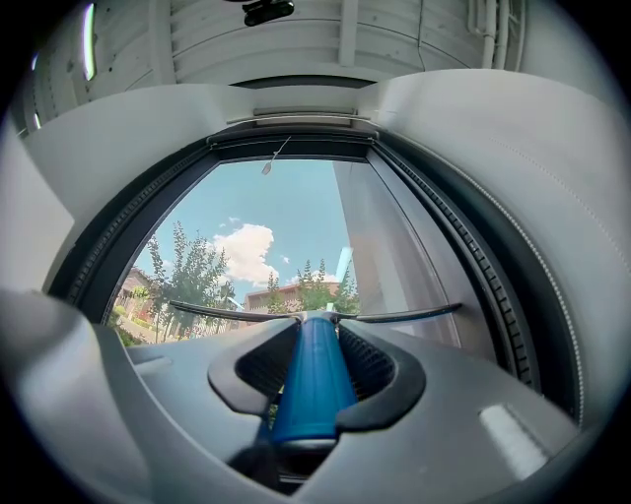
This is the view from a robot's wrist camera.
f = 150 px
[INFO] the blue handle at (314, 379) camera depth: 2 in.
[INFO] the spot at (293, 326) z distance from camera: 4 in.
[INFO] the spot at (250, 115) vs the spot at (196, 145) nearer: The spot at (196, 145).
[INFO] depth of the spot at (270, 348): 3 in.
